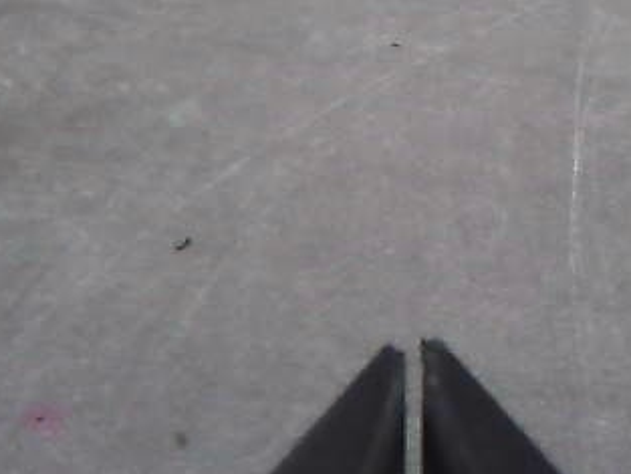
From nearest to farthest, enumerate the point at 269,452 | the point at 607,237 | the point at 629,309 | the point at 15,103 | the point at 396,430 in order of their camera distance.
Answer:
the point at 396,430
the point at 269,452
the point at 629,309
the point at 607,237
the point at 15,103

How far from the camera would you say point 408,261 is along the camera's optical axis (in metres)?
0.317

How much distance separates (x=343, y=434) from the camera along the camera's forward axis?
0.320 ft

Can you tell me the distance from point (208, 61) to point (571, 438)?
0.780 feet

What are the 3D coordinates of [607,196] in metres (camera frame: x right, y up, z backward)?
(0.117, 0.016, -0.357)

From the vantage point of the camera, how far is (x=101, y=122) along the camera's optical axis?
368 millimetres

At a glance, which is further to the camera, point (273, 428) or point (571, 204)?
point (571, 204)

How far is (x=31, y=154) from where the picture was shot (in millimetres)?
348

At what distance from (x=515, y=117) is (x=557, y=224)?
0.076 metres

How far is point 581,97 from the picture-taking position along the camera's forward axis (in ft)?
1.375

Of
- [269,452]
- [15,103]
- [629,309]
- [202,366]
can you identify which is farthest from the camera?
[15,103]

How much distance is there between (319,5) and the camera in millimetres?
470

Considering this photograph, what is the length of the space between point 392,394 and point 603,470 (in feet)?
0.558

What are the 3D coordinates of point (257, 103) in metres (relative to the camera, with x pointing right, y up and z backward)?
(-0.025, 0.057, -0.389)

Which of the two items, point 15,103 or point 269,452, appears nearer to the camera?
point 269,452

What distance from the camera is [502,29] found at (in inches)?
18.49

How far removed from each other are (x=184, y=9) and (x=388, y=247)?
7.69 inches

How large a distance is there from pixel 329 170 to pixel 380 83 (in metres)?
0.076

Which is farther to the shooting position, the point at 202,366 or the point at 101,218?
the point at 101,218

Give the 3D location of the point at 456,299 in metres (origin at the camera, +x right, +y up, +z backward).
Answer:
(0.047, -0.021, -0.304)

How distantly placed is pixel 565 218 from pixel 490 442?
0.861 ft

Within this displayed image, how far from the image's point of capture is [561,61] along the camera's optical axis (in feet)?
1.464

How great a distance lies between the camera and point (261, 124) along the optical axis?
37.6cm
